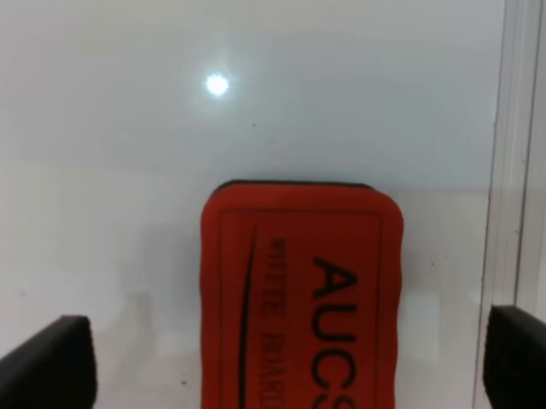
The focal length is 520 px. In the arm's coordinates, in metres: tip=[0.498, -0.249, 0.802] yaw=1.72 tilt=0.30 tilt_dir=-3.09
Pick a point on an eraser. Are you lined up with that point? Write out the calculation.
Eraser: pixel (300, 294)
Going straight down, the gripper lands at: (275, 291)
Error right in the picture ≈ 0.008 m
Error up in the picture ≈ -0.001 m
Picture right, in the arm's axes = (cos(yaw), sin(yaw)) = (cos(1.72), sin(1.72)) = (-0.149, 0.989)
Picture up, in the arm's axes = (-sin(yaw), cos(yaw)) = (-0.989, -0.149)
Move = error right × picture right + error up × picture up = 0.008 × (-0.149, 0.989) + (-0.001) × (-0.989, -0.149) = (0.000, 0.008) m
Goal = tip + move = (0.498, -0.249) + (0.000, 0.008) = (0.498, -0.241) m
Length of the move = √(0.000² + 0.008²) = 0.008 m
Lined up (within 0.02 m)? 0.008 < 0.02, so yes
